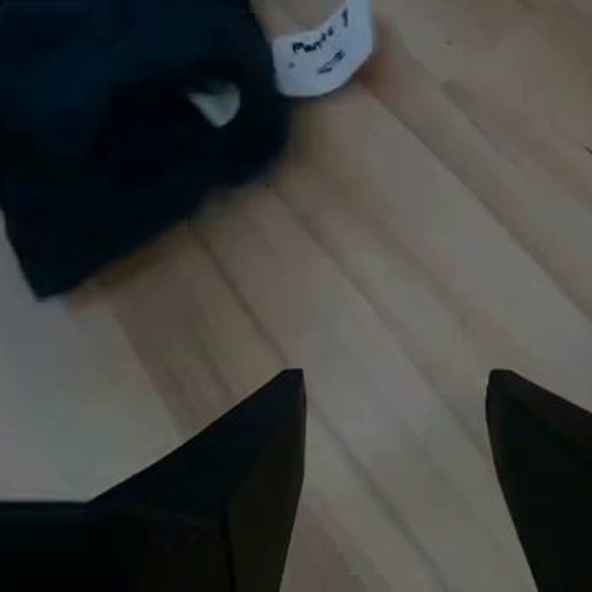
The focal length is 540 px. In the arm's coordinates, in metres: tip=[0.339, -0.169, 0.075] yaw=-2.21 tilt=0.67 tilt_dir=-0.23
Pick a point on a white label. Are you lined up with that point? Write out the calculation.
White label: pixel (321, 46)
Going straight down, the gripper lands at: (452, 408)
Error right in the picture ≈ -0.047 m
Error up in the picture ≈ 0.150 m
Picture right, in the arm's axes = (cos(yaw), sin(yaw)) = (cos(-2.21), sin(-2.21)) = (-0.597, -0.803)
Picture up, in the arm's axes = (-sin(yaw), cos(yaw)) = (0.803, -0.597)
Move = error right * picture right + error up * picture up = -0.047 * (-0.597, -0.803) + 0.150 * (0.803, -0.597) = (0.149, -0.052) m
Goal = tip + move = (0.339, -0.169) + (0.149, -0.052) = (0.488, -0.221) m
Distance to move = sqrt(0.149^2 + (-0.052)^2) = 0.158 m
Lined up (within 0.02 m)? 0.158 >= 0.02, so no
